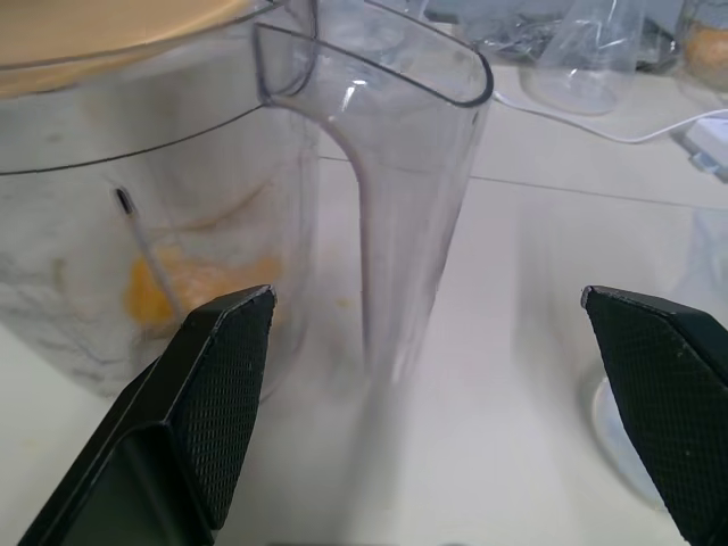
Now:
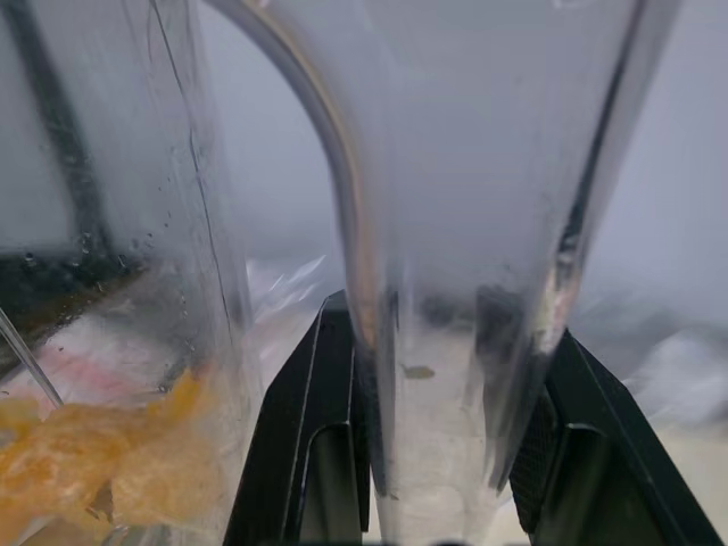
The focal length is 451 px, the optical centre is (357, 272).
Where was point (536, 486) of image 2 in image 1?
on the gripper
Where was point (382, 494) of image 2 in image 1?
out of view
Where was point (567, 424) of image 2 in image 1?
on the gripper
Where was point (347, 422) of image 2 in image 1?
on the gripper
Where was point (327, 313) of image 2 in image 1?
on the gripper
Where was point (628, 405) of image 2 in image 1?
on the gripper
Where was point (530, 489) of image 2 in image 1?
on the gripper
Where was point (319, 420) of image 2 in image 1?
on the gripper
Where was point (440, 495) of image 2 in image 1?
out of view
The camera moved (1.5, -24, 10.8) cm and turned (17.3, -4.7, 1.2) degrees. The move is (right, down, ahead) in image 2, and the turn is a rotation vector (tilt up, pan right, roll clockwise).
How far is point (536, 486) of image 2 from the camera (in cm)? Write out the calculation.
Same point in image 1: it moves with the camera, so can't triangulate
Depth ≈ 6.8 cm
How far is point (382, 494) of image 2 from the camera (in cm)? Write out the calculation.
Same point in image 1: out of view, so can't triangulate
Depth ≈ 8.0 cm
